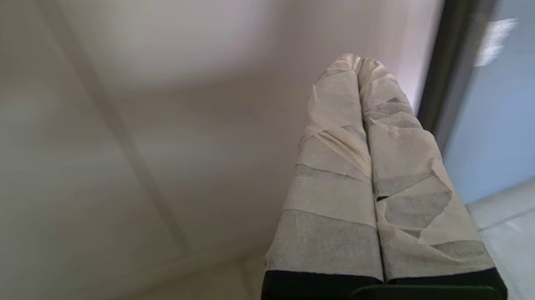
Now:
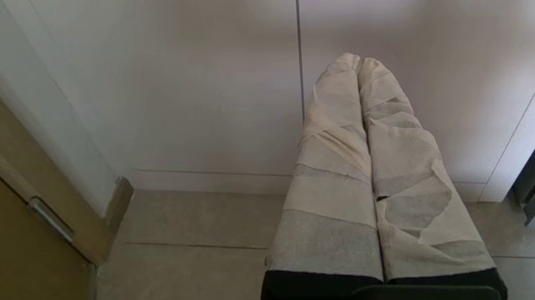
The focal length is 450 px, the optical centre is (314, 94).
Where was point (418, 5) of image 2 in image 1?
[240, 59]
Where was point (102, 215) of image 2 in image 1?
out of view
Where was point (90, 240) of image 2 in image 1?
out of view
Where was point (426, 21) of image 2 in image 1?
[256, 72]
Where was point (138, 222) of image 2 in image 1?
out of view
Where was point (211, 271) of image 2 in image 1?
out of view
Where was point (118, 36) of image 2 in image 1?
out of view
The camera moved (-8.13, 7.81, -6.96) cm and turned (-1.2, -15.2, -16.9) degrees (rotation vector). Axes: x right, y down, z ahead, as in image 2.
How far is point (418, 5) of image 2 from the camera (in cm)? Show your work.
Match in image 1: (240, 59)
Lens distortion: small
With the camera's turn undone = (240, 59) rotated by (1.2, 15.2, 16.9) degrees = (373, 47)
Shift in x = 373 − 418 = -45 px
Pixels from centre = 373 − 314 = 59 px
Depth = (focal length × move right − pixels from centre × move ahead) ÷ shift = (450 × (-8.13) − 59 × (-6.96)) ÷ (-45) = (-3658.5 − (-410.64)) ÷ (-45) = -3247.86 ÷ (-45) = 72.2 cm
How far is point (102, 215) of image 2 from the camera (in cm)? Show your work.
Match in image 1: out of view, so can't triangulate
Depth ≈ 107.4 cm
